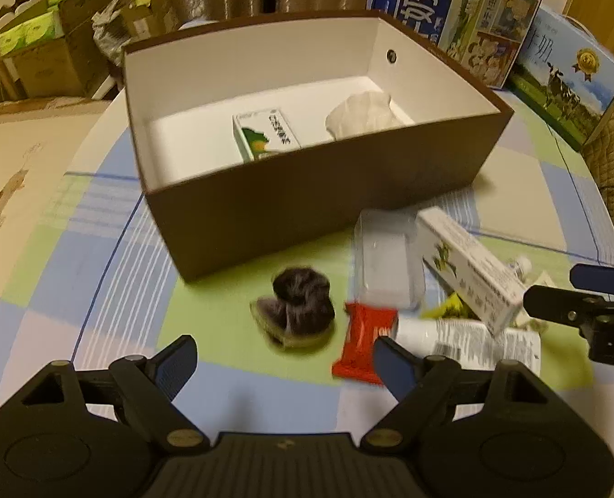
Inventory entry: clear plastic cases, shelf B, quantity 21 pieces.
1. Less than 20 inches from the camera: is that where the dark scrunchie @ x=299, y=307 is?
Yep
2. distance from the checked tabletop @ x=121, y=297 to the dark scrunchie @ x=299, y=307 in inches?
6.2
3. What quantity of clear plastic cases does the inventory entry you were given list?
21 pieces
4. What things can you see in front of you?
I can see an open box with a small carton and a crumpled pale item in it, a dark fuzzy object, a red packet, a clear plastic case, a long white box, some white items and a checked table covering.
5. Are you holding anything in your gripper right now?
No, my gripper isn't holding anything.
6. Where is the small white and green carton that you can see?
Inside the large open box
